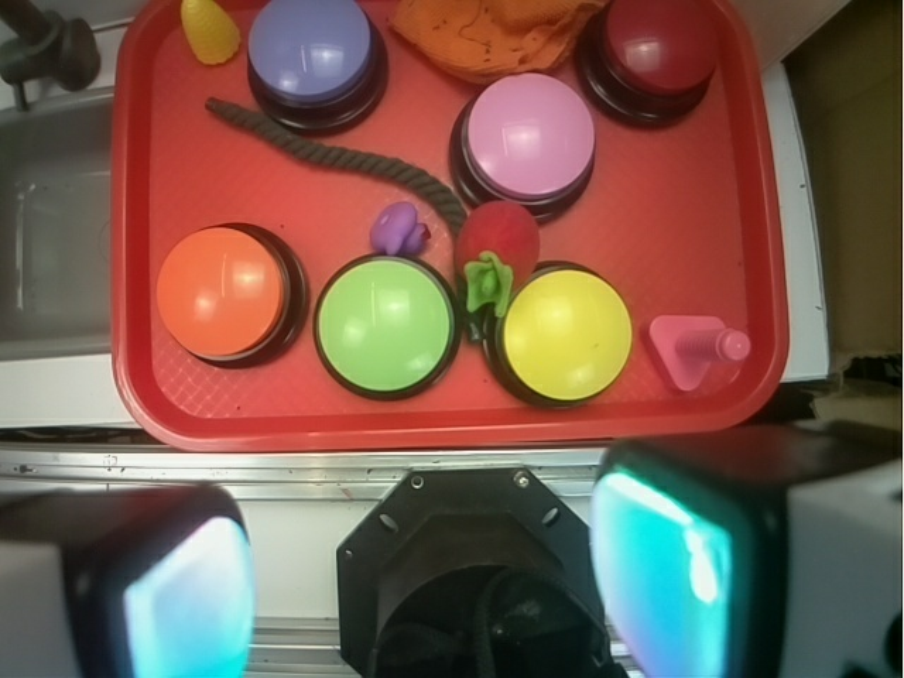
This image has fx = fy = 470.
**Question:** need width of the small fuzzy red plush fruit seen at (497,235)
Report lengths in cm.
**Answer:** 4.3 cm

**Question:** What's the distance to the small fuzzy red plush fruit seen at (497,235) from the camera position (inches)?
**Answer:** 9.2 in

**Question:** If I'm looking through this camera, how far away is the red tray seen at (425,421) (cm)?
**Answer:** 27.8 cm

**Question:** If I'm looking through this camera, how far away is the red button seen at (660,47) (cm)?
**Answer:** 25.3 cm

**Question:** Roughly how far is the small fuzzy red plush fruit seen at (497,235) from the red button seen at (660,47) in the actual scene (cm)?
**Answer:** 15.3 cm

